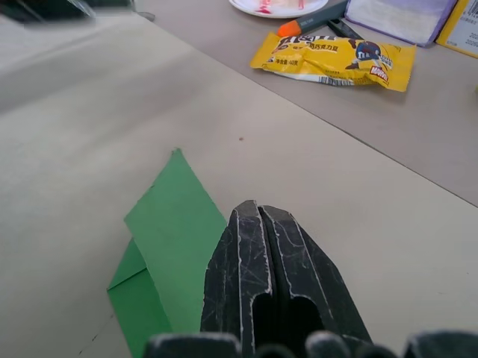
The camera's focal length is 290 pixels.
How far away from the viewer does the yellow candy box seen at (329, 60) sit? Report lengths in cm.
26 cm
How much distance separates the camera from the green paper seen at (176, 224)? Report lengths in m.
0.16 m
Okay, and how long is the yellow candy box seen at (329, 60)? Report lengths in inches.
6 in
